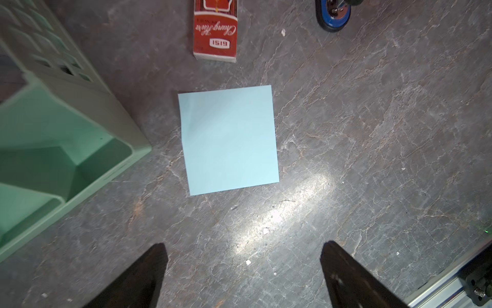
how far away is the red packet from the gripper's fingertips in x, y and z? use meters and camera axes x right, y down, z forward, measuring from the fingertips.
(-0.030, -0.192, 0.092)

